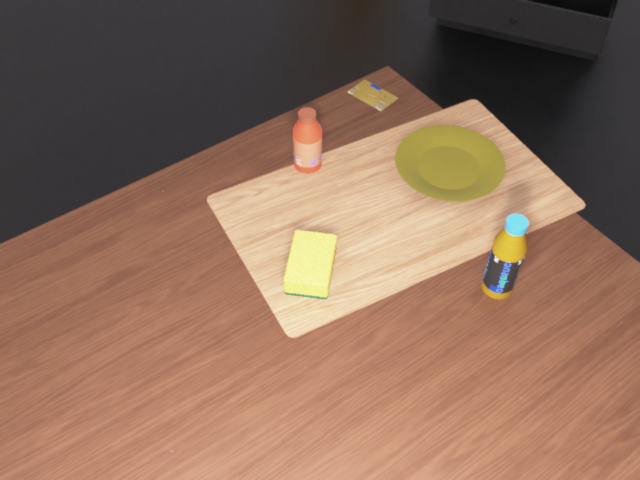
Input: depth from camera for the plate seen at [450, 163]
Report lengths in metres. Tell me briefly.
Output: Roughly 1.29 m.
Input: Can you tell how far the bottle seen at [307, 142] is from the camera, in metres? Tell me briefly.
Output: 1.22 m or so.
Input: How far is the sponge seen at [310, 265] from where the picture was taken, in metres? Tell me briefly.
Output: Roughly 1.10 m.
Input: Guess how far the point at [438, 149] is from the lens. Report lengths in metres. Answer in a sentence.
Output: It's roughly 1.31 m from the lens.
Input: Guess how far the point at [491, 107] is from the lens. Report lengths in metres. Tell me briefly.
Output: 2.67 m, roughly.
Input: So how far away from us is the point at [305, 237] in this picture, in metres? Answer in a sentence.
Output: I'd say 1.13 m.
